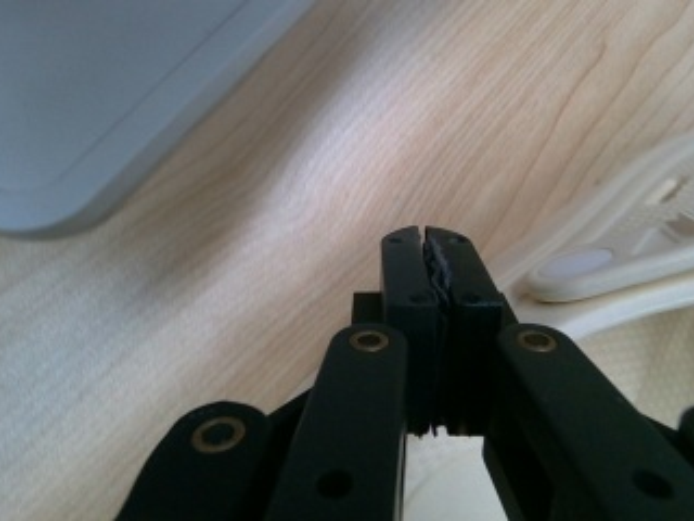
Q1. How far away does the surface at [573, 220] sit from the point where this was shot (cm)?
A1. It's roughly 16.6 cm from the lens.

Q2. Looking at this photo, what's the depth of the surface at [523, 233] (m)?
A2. The surface at [523, 233] sits about 0.162 m away.

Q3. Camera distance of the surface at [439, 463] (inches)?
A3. I'd say 5.6 in.

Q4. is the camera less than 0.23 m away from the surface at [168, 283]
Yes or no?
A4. Yes.

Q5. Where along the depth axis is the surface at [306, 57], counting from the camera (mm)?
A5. Roughly 156 mm from the viewpoint.

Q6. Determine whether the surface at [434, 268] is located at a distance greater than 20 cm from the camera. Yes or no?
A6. No.

